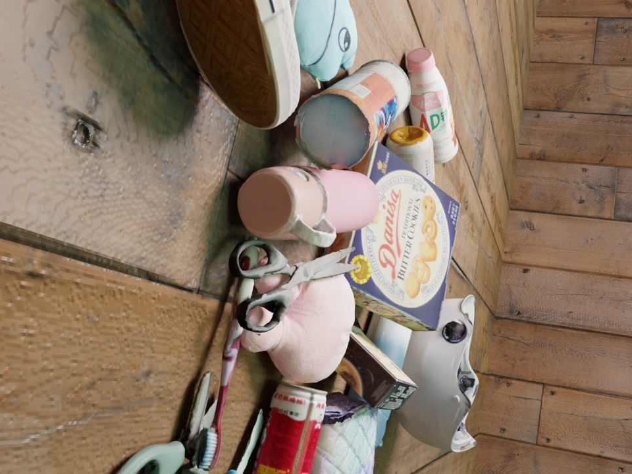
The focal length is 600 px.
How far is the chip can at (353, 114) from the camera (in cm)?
60.9
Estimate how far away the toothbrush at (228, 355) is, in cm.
47.6
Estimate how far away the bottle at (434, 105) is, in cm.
96.1
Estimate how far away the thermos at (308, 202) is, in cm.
56.5
